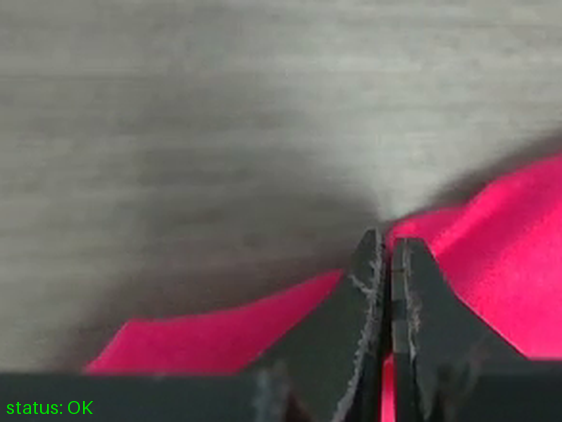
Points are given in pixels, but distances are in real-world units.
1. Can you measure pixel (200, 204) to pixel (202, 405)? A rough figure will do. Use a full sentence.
The real-world distance between pixel (200, 204) and pixel (202, 405) is approximately 111 mm.
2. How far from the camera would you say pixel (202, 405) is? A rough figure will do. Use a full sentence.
The camera is separated from pixel (202, 405) by 35 mm.
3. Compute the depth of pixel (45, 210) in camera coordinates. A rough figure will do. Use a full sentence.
From where the picture was taken, pixel (45, 210) is about 138 mm away.
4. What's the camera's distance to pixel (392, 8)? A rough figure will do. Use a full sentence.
From the viewpoint of this photo, pixel (392, 8) is 144 mm away.
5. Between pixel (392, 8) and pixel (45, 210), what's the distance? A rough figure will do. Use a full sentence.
distance from pixel (392, 8) to pixel (45, 210) is roughly 73 mm
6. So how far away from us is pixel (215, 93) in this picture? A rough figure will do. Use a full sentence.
Seen from the camera, pixel (215, 93) lies at a depth of 140 mm.
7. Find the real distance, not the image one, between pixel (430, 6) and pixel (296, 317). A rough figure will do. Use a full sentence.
As the crow flies, pixel (430, 6) to pixel (296, 317) is 66 mm.
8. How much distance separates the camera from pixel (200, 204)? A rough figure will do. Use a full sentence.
Measured from the camera, pixel (200, 204) is 145 mm away.
